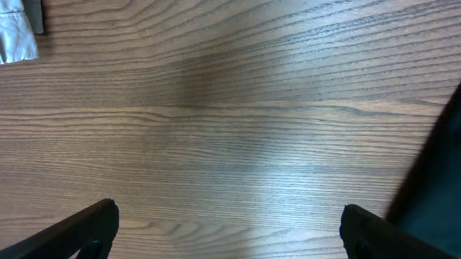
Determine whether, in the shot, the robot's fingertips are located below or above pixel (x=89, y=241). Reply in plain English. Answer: The robot's fingertips appear above pixel (x=89, y=241) in the shot.
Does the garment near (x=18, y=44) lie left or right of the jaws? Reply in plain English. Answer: With the gripper as reference, the garment near (x=18, y=44) sits to the left.
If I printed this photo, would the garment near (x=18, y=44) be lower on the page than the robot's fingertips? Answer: No.
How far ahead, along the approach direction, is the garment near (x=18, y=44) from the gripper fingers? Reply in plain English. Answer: Looking down the gripper's axis, the fingertips are behind the garment near (x=18, y=44) by 14.3 centimetres.
